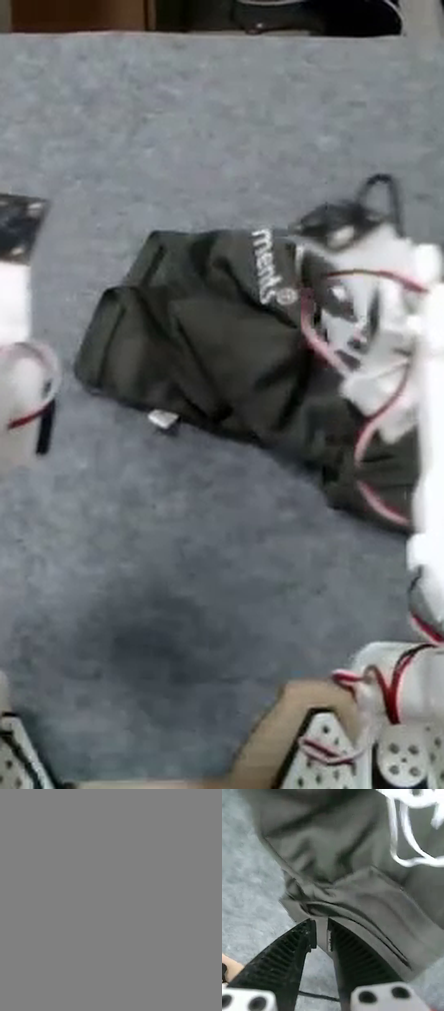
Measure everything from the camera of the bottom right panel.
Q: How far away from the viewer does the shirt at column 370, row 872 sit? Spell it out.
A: Seventeen centimetres.
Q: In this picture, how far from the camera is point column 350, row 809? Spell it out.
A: Sixteen centimetres.
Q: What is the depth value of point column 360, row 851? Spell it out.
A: Seventeen centimetres.
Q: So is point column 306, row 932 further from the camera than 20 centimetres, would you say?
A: No.
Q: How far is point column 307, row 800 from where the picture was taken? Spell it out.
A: Fifteen centimetres.
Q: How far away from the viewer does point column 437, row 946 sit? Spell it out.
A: Twenty centimetres.
